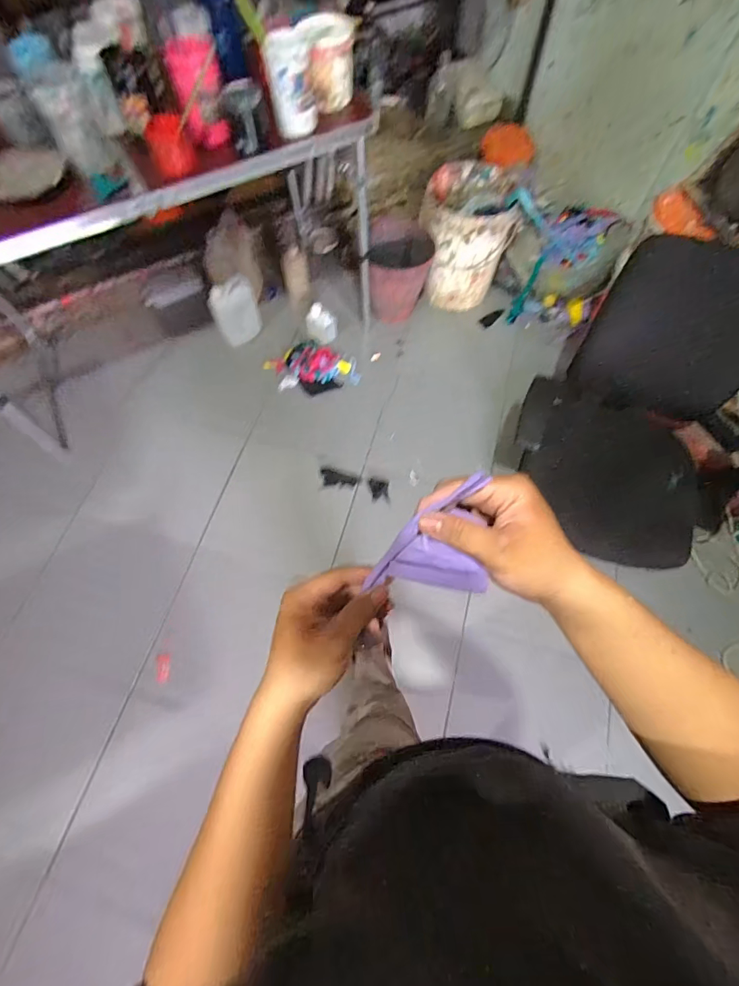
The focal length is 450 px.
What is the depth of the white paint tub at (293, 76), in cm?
93.9
